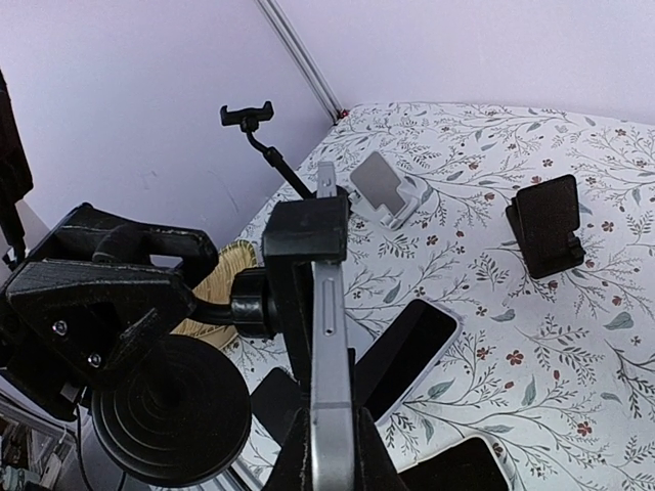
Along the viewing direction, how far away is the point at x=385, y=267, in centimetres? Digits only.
46.6
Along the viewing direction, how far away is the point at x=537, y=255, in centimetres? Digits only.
34.6
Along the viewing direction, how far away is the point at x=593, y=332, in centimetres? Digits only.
27.3
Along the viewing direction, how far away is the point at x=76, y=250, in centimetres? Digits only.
13.1
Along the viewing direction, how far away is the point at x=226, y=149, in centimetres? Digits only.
71.6
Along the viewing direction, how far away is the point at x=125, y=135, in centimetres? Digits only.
56.1
